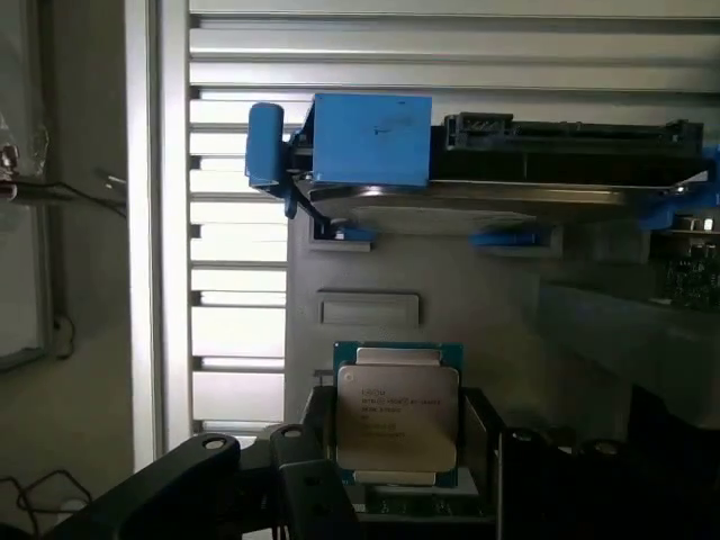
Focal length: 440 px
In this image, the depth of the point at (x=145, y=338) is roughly 26 cm.
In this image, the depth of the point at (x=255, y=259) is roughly 26 cm.
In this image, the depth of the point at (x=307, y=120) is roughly 11 cm.
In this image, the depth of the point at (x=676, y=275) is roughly 22 cm.
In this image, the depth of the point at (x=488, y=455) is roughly 11 cm.
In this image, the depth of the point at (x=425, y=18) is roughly 25 cm.
